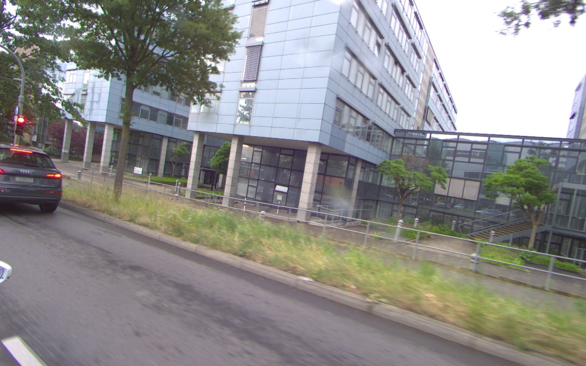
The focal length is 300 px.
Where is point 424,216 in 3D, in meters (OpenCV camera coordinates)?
(12.99, 2.43, 30.16)

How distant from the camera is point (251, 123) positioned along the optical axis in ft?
75.6

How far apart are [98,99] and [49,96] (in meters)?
19.6

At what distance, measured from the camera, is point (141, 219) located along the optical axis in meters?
7.83

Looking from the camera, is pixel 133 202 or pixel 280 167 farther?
pixel 280 167

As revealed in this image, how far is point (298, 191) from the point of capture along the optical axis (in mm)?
27988

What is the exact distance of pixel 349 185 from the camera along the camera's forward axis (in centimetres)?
2595

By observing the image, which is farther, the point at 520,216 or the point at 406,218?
the point at 406,218

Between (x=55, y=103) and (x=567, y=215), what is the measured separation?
119ft

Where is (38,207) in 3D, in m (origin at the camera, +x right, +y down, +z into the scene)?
(-7.45, 0.46, 8.77)

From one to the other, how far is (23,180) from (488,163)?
31.5 meters

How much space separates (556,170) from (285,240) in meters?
28.2

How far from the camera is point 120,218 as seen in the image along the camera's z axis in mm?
8076

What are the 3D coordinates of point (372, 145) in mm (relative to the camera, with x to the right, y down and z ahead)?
(7090, -4055, 27428)

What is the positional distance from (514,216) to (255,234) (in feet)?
92.0

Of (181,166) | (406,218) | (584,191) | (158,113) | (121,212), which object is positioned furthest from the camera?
(181,166)

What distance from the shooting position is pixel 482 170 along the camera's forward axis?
2761 centimetres

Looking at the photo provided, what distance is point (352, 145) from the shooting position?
24.0m

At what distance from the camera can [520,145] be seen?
26.0 metres

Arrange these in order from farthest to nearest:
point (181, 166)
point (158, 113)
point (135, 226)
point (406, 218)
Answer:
1. point (181, 166)
2. point (158, 113)
3. point (406, 218)
4. point (135, 226)

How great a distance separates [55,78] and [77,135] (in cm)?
4141

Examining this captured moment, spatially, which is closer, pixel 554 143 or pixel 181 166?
pixel 554 143

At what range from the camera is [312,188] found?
813 inches
